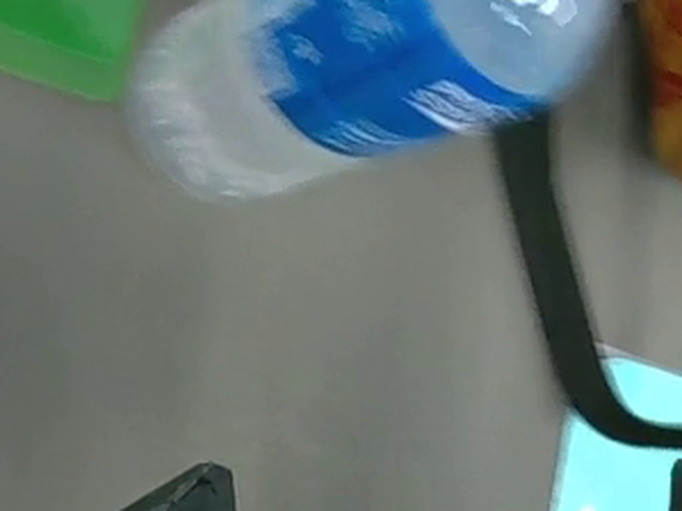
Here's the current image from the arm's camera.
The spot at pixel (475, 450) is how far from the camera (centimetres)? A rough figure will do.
It's roughly 38 centimetres from the lens.

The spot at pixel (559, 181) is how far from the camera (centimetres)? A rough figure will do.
It's roughly 42 centimetres from the lens.

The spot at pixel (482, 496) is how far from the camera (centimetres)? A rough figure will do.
It's roughly 38 centimetres from the lens.

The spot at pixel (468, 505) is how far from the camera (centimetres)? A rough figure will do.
It's roughly 38 centimetres from the lens.

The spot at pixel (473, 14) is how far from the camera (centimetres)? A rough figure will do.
It's roughly 18 centimetres from the lens.

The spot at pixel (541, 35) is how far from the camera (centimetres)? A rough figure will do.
It's roughly 19 centimetres from the lens.

